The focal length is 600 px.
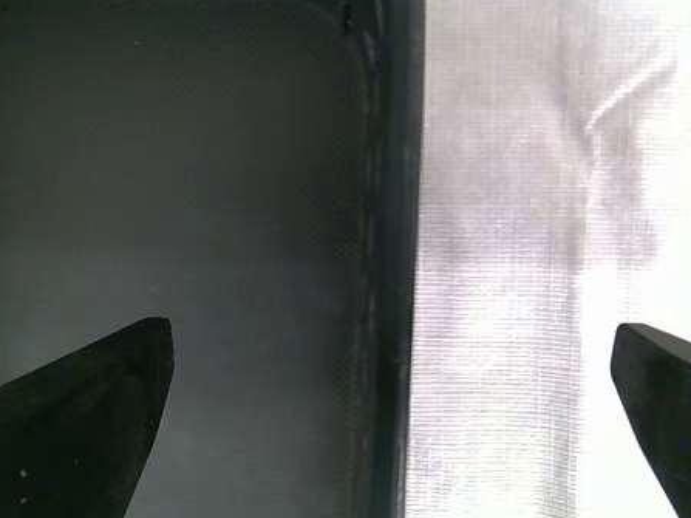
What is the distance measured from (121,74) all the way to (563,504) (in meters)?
0.14

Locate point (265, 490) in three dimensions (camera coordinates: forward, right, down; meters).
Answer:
(0.144, -0.019, 0.055)

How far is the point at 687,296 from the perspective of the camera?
13.6cm

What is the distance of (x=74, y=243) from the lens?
139 mm

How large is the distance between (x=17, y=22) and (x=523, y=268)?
128 mm

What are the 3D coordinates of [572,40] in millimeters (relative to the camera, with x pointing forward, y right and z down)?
(131, 50, -48)

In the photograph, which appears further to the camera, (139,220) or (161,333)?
(139,220)

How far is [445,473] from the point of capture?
5.62 inches

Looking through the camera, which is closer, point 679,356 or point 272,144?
point 679,356

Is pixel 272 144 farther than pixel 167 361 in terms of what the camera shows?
Yes

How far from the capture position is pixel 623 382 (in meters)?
0.11

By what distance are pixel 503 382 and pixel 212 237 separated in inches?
2.95

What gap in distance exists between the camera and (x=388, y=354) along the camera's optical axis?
0.09m

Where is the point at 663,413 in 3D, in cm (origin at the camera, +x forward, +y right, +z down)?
(9.3, 4.9, 2.4)

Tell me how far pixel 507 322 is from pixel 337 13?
79 millimetres

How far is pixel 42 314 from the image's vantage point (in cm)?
14.1

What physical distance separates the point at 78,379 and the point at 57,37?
0.300 feet

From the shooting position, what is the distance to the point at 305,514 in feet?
0.47

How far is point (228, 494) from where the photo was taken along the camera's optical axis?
14.4 centimetres

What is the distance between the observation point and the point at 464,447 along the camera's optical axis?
0.14 meters

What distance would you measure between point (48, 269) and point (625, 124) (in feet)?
0.45
